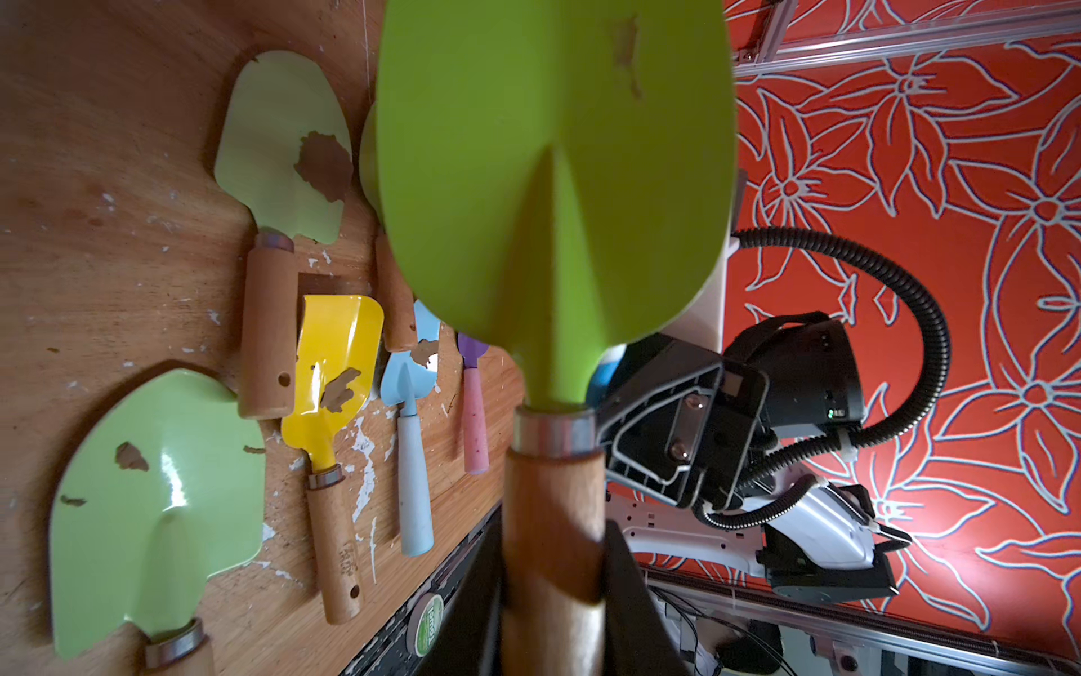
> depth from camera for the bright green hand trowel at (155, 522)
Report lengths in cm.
About 16.5 cm.
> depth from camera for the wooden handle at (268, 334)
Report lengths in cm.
About 18.4 cm.
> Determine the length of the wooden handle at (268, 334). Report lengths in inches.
About 3.2 in.
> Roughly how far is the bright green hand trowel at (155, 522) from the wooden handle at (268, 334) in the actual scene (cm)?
About 8.7 cm.
